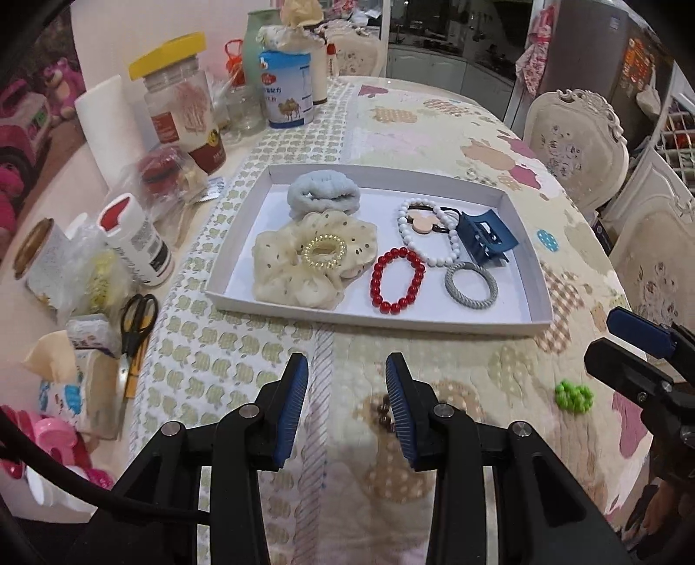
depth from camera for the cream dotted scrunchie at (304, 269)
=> 23.2 cm
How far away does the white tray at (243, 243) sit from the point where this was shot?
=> 28.8 cm
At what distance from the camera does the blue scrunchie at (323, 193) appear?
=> 27.8 cm
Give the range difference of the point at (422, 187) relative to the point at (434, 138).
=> -11.4 cm
